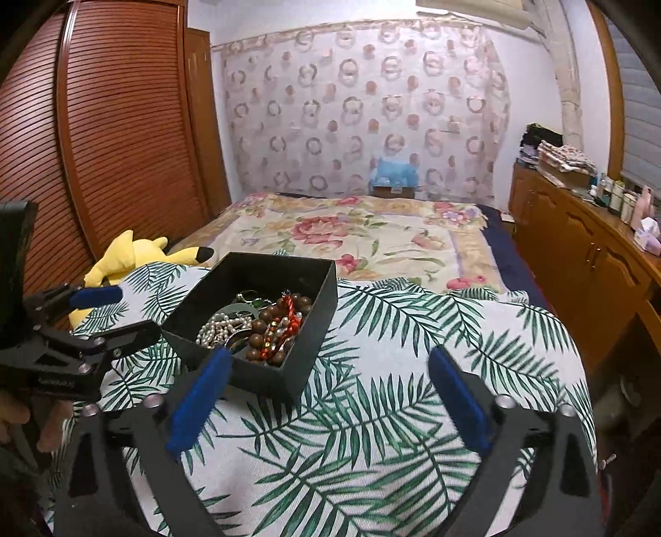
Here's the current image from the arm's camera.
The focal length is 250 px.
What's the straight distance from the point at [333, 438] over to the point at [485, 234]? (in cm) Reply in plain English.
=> Taking depth into account, the point at [333, 438] and the point at [485, 234] are 111.7 centimetres apart.
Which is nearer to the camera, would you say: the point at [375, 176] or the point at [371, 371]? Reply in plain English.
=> Out of the point at [375, 176] and the point at [371, 371], closest to the camera is the point at [371, 371].
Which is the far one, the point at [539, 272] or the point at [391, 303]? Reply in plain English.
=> For the point at [539, 272] versus the point at [391, 303], the deeper object is the point at [539, 272].
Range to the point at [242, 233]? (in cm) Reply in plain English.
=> The depth of the point at [242, 233] is 108.9 centimetres.
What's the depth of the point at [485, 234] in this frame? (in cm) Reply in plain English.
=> The range from the camera to the point at [485, 234] is 97.5 centimetres.
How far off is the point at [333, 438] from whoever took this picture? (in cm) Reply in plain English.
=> The picture puts the point at [333, 438] at a depth of 16.0 centimetres.
